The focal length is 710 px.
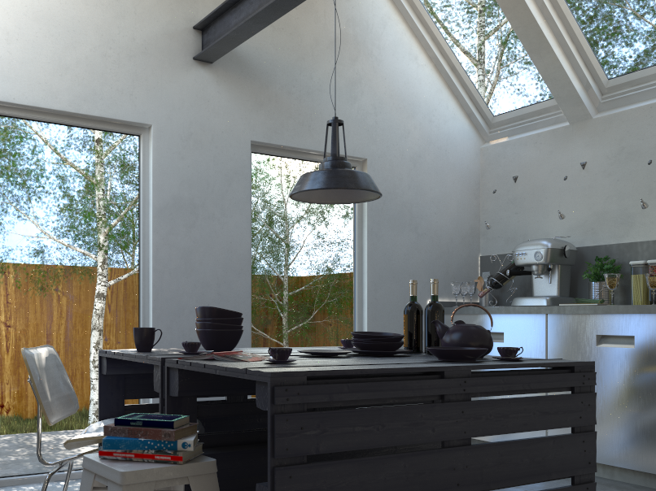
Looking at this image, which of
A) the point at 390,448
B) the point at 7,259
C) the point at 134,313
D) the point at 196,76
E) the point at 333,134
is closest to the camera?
the point at 390,448

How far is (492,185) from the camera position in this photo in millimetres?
5923

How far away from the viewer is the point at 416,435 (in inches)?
90.9

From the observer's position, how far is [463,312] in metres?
5.29

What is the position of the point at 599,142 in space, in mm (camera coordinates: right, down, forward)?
(1851, -689, 5192)

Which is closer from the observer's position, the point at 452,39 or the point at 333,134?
the point at 333,134

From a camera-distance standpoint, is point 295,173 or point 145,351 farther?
point 295,173

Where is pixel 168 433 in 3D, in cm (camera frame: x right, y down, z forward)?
(-49, 58, 211)

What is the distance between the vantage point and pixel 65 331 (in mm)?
4004

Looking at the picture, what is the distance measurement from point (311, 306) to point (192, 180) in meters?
1.24

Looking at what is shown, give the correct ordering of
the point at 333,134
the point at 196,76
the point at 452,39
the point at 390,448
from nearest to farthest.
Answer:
the point at 390,448 → the point at 333,134 → the point at 196,76 → the point at 452,39

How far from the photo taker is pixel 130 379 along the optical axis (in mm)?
3359

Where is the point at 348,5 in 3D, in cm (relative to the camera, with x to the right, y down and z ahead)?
(15, -171, 535)

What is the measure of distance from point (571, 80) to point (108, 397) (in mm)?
3746

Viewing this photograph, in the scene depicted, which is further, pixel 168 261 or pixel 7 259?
pixel 168 261

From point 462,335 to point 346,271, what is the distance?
233 centimetres

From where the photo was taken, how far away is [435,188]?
5724mm

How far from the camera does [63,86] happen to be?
4055mm

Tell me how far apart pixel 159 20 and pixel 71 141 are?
3.12 feet

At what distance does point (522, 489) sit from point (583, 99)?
2.72 metres

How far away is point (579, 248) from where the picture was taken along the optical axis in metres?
5.23

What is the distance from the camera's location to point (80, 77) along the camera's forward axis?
4.12 m

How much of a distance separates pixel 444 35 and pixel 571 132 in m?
1.20
